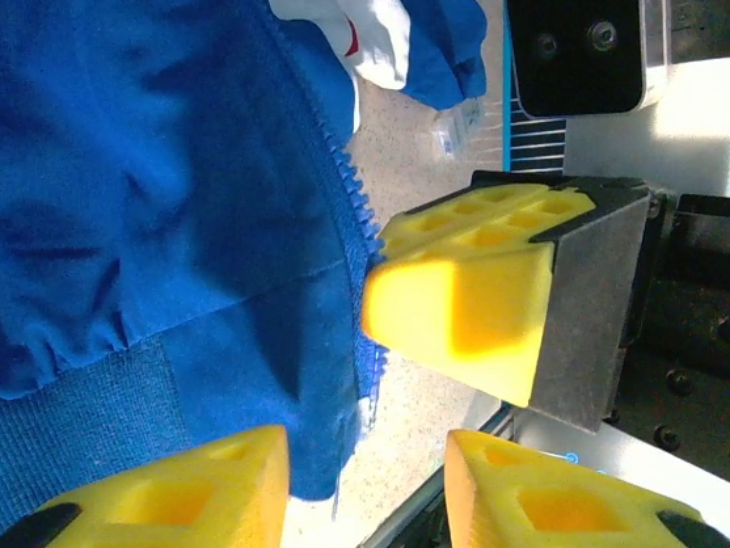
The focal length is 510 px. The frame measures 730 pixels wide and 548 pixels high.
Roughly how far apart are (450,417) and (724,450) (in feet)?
1.496

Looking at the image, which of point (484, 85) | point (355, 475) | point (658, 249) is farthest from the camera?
point (484, 85)

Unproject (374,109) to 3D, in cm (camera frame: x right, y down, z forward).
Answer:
(0.7, -13.0, 40.1)

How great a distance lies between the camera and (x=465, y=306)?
104mm

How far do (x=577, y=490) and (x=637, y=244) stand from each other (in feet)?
0.231

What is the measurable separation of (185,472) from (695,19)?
0.151 metres

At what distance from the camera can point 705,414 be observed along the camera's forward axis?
0.126 metres

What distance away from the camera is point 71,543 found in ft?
0.188

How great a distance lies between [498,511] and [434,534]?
1.609 ft

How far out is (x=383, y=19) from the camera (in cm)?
37.4

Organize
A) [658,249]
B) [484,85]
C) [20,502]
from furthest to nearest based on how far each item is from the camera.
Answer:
[484,85] → [20,502] → [658,249]

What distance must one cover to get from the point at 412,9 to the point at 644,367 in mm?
381

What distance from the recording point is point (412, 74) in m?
0.407

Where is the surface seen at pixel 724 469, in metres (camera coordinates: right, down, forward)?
(0.087, 0.047, 0.124)

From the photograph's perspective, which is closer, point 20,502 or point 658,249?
point 658,249

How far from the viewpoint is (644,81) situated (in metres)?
0.134

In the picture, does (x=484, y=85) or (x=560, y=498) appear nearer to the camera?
(x=560, y=498)

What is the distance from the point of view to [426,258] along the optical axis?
10.7 centimetres

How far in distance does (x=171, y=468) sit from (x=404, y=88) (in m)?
0.393

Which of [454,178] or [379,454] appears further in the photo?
[454,178]

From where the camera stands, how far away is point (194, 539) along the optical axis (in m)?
0.059

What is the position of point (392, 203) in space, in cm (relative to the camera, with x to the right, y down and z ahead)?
(2.3, -6.0, 43.5)

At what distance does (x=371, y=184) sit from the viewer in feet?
1.323
